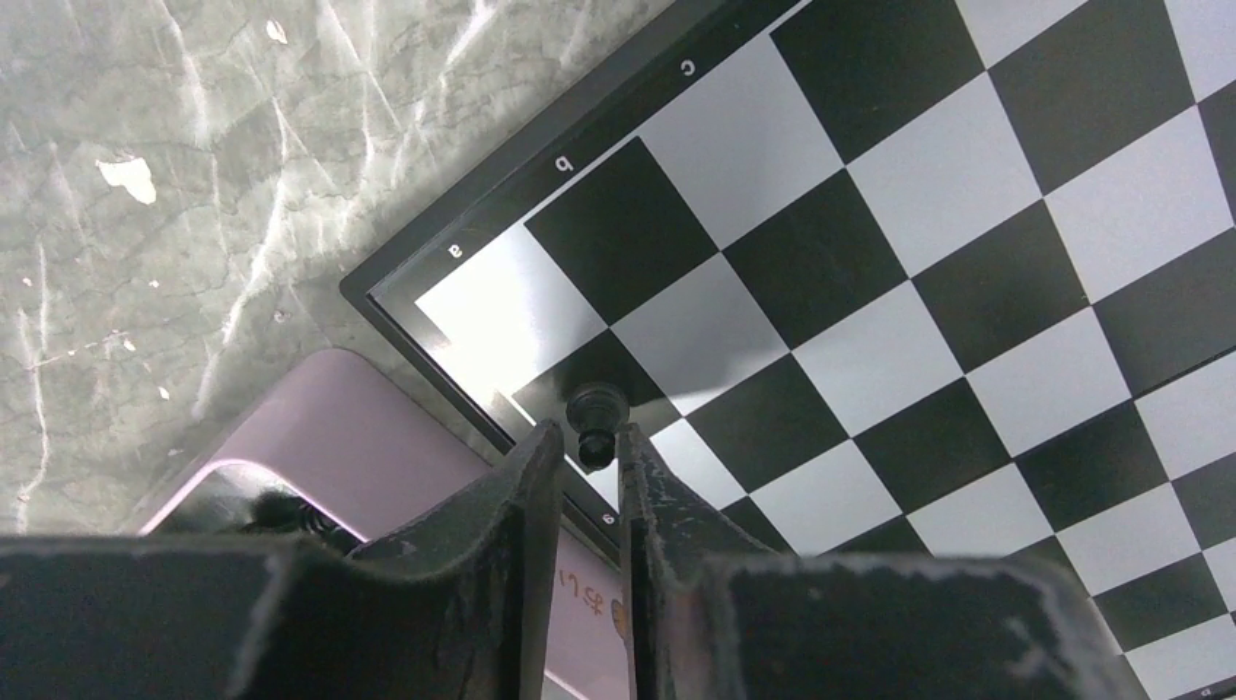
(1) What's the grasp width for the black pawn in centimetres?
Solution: 1.3
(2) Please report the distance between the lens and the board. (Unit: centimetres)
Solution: 14.0
